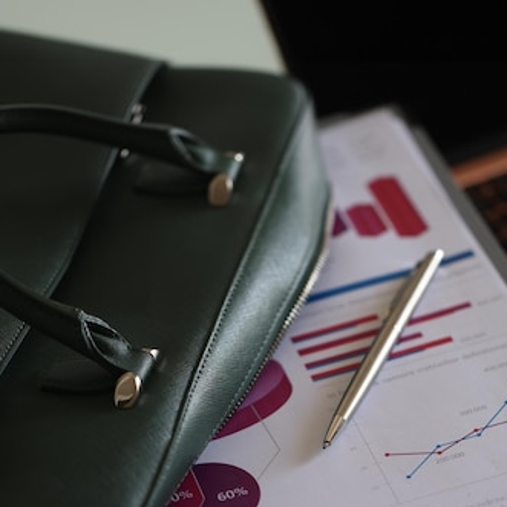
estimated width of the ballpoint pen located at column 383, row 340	0.9 cm.
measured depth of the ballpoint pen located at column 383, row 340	95.1 cm.
